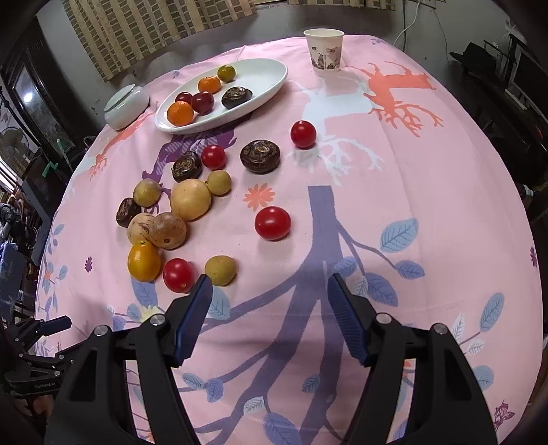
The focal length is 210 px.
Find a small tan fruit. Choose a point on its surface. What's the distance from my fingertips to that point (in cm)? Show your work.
Where the fingertips would meet: pixel (273, 281), depth ~ 12.9 cm
Small tan fruit: pixel (221, 270), depth ~ 16.8 cm
Forward = object depth - fingertip depth = 16.8 - 12.9 = 3.9 cm
Right of the fingertips ~ -4.2 cm
Down from the fingertips ~ 0.2 cm
Straight-line distance = sqrt(forward**2 + right**2 + down**2) = sqrt(3.9**2 + (-4.2)**2 + 0.2**2) = 5.7 cm
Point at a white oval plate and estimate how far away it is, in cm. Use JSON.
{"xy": [271, 74], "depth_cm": 32.4}
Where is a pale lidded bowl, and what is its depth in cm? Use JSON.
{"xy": [126, 107], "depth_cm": 37.8}
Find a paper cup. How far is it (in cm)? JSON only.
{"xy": [324, 50], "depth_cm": 26.3}
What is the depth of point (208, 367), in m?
0.147
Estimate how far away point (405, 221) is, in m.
0.167
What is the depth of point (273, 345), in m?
0.148
